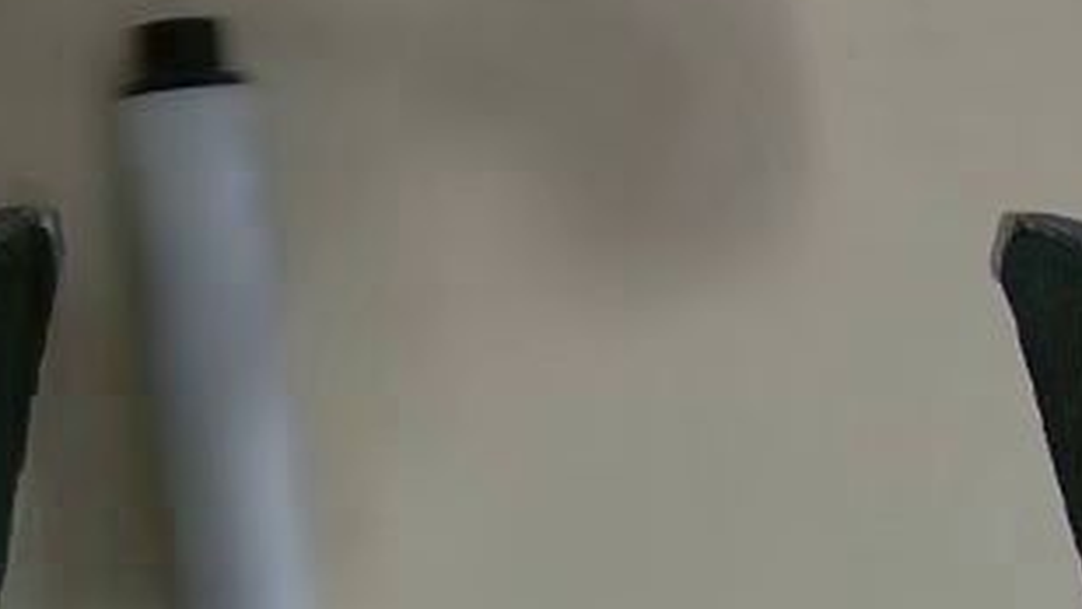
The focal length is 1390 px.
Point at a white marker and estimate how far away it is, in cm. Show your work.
Location: (183, 113)
Edges: (171, 496), (296, 482)
Size in the image = sqrt((296 - 171)**2 + (496 - 482)**2) = 126 px
True size ~ 1.0 cm
Distance = focal length * true size / size in the image = 1390 * 1.0 / 126 = 11.0 cm
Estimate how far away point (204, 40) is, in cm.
11.5
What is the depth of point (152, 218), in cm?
11.2
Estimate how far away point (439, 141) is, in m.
0.128
